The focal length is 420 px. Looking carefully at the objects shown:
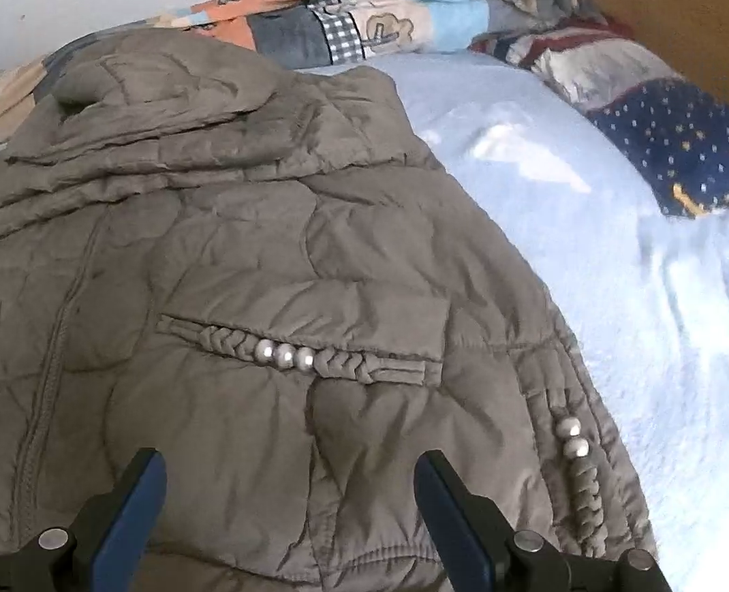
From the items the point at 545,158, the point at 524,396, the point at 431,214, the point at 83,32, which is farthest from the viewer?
the point at 83,32

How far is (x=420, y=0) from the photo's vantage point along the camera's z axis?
58.9 centimetres

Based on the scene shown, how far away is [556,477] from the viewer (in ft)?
0.456

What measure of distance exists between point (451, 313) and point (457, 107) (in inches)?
15.18

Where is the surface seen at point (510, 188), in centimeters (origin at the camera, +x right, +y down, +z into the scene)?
(12.9, -9.5, 34.3)

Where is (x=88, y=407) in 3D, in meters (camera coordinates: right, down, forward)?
(-0.128, 0.050, 0.160)

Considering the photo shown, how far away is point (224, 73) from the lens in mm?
313

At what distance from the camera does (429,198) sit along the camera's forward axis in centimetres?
26.0

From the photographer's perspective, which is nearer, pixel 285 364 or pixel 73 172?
pixel 285 364

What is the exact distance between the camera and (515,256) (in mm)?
217

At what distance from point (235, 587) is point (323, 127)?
311 mm

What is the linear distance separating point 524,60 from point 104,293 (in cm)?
78.2

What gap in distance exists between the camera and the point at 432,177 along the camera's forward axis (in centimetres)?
28.9

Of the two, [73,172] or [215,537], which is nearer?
[215,537]

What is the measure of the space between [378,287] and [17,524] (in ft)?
0.684

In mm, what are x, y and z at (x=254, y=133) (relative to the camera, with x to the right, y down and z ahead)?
(-73, -116, 274)

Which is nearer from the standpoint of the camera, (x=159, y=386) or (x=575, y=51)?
(x=159, y=386)

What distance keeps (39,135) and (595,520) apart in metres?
0.494

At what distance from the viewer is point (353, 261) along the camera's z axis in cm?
21.5

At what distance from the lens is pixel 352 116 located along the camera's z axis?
0.337 m

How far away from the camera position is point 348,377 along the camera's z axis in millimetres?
172

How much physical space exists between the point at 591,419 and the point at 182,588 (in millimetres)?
175

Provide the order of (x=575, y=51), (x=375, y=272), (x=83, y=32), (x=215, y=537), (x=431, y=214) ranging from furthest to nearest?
(x=83, y=32), (x=575, y=51), (x=431, y=214), (x=375, y=272), (x=215, y=537)
